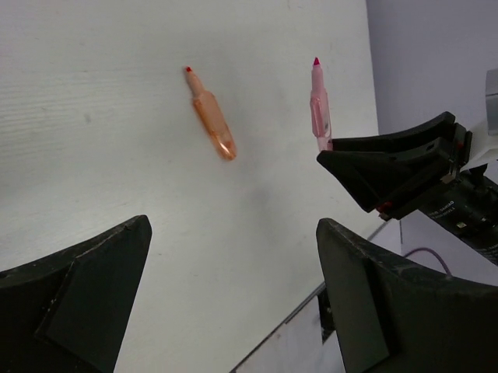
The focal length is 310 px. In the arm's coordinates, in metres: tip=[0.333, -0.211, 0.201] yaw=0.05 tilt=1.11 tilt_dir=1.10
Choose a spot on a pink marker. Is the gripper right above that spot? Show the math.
Pink marker: pixel (319, 102)
Where the gripper would land: (96, 207)
Error right in the picture ≈ 0.157 m
Error up in the picture ≈ 0.100 m
Picture right, in the arm's axes = (cos(yaw), sin(yaw)) = (cos(0.05), sin(0.05)) = (0.999, 0.050)
Picture up, in the arm's axes = (-sin(yaw), cos(yaw)) = (-0.050, 0.999)
Move = error right * picture right + error up * picture up = 0.157 * (0.999, 0.050) + 0.100 * (-0.050, 0.999) = (0.152, 0.108) m
Goal = tip + move = (0.333, -0.211) + (0.152, 0.108) = (0.485, -0.103) m
Distance to move = sqrt(0.152^2 + 0.108^2) = 0.186 m
Lined up (within 0.02 m)? 0.186 >= 0.02, so no
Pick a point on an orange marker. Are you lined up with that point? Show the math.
Orange marker: pixel (206, 106)
Where the gripper would land: (96, 207)
Error right in the picture ≈ 0.113 m
Error up in the picture ≈ 0.110 m
Picture right, in the arm's axes = (cos(yaw), sin(yaw)) = (cos(0.05), sin(0.05)) = (0.999, 0.050)
Picture up, in the arm's axes = (-sin(yaw), cos(yaw)) = (-0.050, 0.999)
Move = error right * picture right + error up * picture up = 0.113 * (0.999, 0.050) + 0.110 * (-0.050, 0.999) = (0.107, 0.116) m
Goal = tip + move = (0.333, -0.211) + (0.107, 0.116) = (0.440, -0.095) m
Distance to move = sqrt(0.107^2 + 0.116^2) = 0.158 m
Lined up (within 0.02 m)? 0.158 >= 0.02, so no
